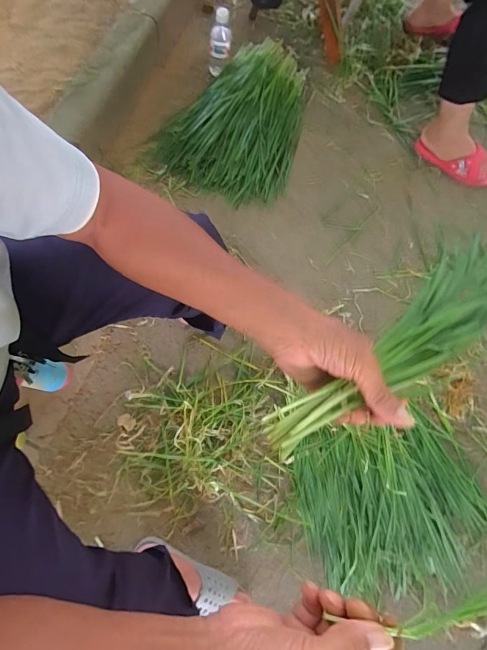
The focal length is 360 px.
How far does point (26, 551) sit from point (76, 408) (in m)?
0.420

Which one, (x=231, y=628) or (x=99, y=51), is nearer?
(x=231, y=628)

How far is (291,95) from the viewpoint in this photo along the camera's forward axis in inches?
39.77

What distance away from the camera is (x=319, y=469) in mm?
812

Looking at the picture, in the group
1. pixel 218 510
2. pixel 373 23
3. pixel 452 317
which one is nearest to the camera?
pixel 452 317

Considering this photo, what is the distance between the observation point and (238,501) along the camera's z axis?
797 millimetres

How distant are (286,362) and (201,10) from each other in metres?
1.267

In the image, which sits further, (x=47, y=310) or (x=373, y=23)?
(x=373, y=23)

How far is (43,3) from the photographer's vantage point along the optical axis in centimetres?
86.3

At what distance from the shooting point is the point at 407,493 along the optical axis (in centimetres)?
82.3

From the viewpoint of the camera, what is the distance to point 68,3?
0.913 metres

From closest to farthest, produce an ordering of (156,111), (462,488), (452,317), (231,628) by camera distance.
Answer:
(231,628), (452,317), (462,488), (156,111)

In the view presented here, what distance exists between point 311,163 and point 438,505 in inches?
35.69

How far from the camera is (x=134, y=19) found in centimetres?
85.6

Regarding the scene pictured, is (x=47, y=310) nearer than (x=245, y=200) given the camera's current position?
Yes

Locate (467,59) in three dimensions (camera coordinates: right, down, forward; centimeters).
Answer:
(54.9, -66.9, 92.9)

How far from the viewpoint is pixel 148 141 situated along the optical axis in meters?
0.971

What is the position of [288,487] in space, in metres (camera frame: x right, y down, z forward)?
(0.089, 0.352, 0.821)

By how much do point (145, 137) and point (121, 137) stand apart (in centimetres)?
7.8

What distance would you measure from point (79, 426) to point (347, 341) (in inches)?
27.04

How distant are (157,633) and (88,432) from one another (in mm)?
581

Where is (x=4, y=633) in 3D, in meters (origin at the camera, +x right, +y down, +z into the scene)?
(-0.188, 0.239, 0.271)

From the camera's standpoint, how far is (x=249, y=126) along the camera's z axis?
93.9cm
